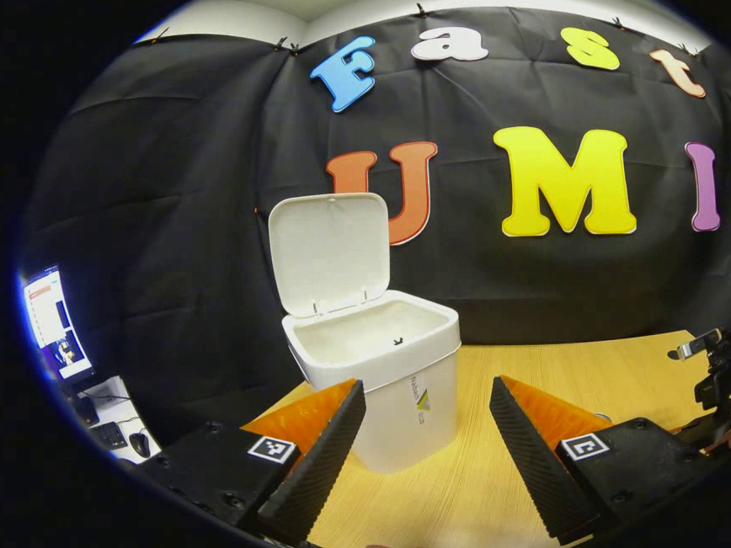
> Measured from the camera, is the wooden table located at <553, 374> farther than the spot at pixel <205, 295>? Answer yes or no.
No
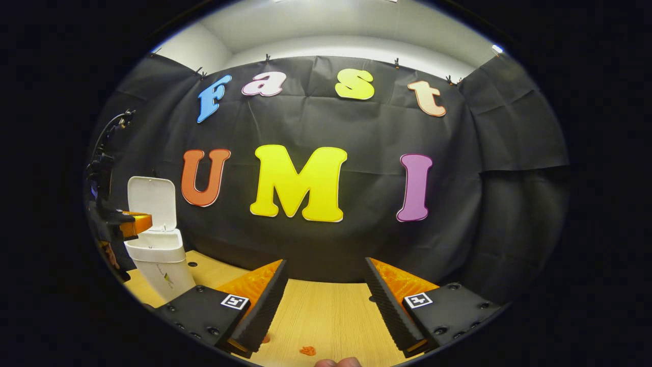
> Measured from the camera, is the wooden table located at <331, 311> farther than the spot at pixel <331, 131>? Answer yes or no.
No
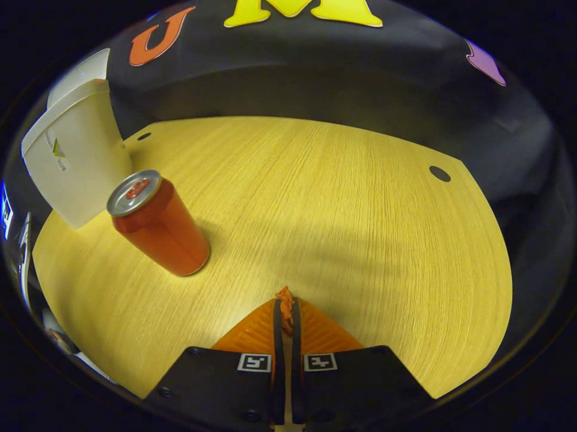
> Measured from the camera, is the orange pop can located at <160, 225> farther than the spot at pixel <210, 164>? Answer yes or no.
No
